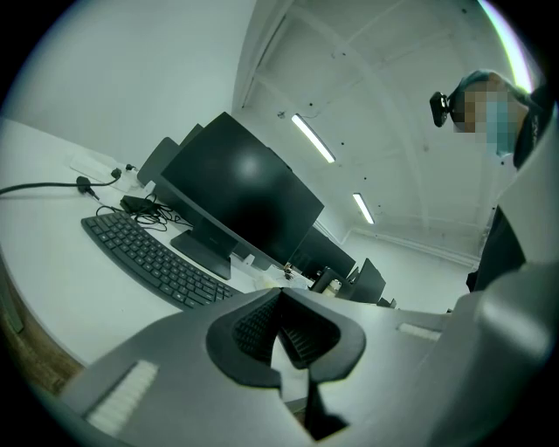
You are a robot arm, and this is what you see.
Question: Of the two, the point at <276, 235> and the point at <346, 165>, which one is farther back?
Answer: the point at <346, 165>

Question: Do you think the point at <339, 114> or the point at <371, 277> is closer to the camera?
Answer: I'd say the point at <371, 277>.

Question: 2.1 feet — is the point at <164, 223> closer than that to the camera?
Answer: Yes.

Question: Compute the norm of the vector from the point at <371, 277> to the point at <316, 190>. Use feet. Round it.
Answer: Roughly 12 feet in a straight line.

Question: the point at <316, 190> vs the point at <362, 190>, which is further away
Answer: The point at <316, 190> is the more distant one.

